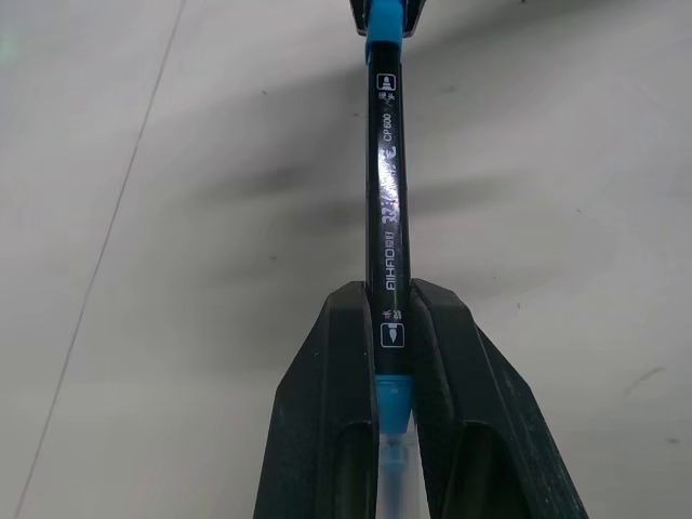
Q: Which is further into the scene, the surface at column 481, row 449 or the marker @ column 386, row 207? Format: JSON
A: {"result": "marker @ column 386, row 207"}
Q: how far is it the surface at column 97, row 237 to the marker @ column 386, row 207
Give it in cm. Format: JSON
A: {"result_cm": 22}
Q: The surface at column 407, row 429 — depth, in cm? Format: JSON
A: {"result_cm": 9}
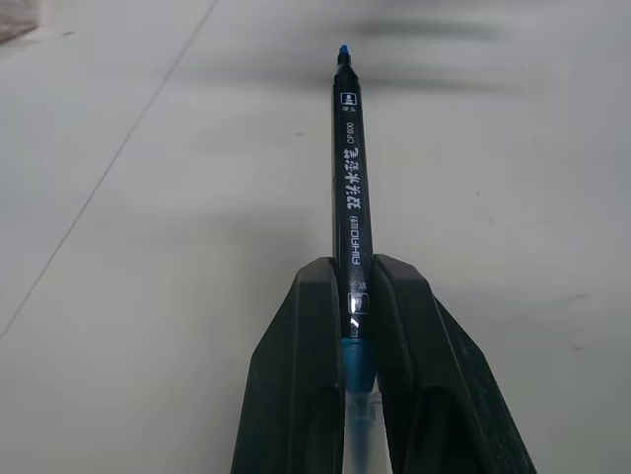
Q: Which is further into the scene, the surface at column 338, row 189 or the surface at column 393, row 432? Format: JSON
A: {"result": "surface at column 338, row 189"}
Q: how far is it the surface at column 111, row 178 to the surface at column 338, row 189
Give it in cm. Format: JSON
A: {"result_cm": 19}
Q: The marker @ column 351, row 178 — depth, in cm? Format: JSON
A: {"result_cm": 10}
